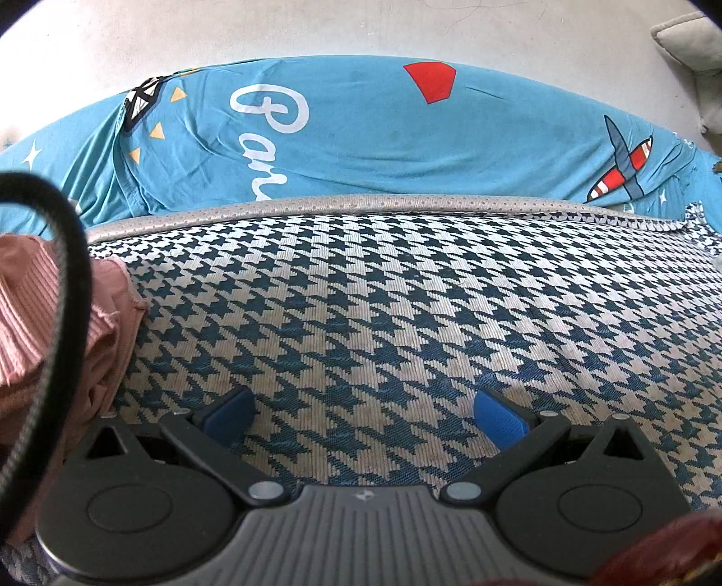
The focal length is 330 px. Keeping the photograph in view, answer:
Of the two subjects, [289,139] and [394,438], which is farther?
[289,139]

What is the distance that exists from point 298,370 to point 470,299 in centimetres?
11.4

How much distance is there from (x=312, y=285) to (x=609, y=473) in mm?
189

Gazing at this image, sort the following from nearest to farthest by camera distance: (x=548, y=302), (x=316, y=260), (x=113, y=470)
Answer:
(x=113, y=470), (x=548, y=302), (x=316, y=260)

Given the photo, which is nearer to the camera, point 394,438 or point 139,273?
point 394,438

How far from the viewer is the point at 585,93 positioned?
0.35 meters

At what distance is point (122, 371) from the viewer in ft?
0.47

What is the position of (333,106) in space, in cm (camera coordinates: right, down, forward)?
(-3.1, -21.1, 29.8)

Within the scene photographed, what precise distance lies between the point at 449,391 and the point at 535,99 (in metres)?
0.38

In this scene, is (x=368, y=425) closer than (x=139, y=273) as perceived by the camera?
Yes

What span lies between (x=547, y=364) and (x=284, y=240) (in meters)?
0.21

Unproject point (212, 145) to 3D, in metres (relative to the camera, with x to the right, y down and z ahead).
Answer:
(-0.158, -0.173, 0.294)

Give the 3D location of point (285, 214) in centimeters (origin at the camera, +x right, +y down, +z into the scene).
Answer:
(-7.4, -9.3, 30.6)

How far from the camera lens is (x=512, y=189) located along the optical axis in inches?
13.57

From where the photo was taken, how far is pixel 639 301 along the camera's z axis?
206mm

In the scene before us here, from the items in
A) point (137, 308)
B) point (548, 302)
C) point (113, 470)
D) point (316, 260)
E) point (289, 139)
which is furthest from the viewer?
point (289, 139)

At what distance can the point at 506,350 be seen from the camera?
0.17 meters

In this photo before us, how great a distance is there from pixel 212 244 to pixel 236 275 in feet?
0.20

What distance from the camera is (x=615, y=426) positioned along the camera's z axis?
0.226 ft

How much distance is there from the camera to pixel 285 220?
0.960 feet

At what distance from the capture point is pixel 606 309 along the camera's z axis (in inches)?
7.78

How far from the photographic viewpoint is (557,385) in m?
0.15

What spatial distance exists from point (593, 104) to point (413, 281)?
41.0 cm
